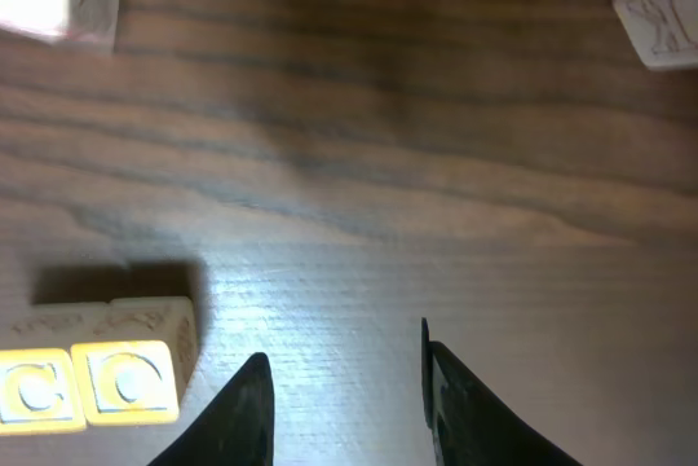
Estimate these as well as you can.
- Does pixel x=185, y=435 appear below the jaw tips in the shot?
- Yes.
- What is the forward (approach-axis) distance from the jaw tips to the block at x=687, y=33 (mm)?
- 62 mm.
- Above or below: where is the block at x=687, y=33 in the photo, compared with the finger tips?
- Above.
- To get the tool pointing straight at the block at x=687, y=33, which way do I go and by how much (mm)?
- Right 101 mm, up 73 mm.
